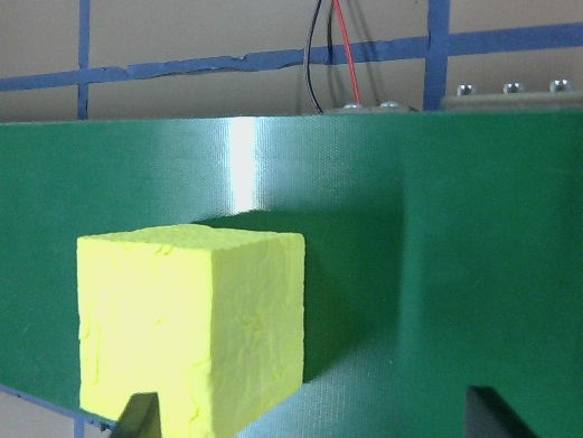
The yellow foam block @ column 191, row 333 and the surface at column 565, row 173 sit about 5 inches from each other.
Relative to the camera, the surface at column 455, row 247 sits at a depth of 7 inches.
The yellow foam block @ column 191, row 333 sits 6 inches from the camera.
The surface at column 410, row 95 has a depth from the camera of 10 inches.
From the look of it, the surface at column 469, row 98 is 9 inches from the camera.
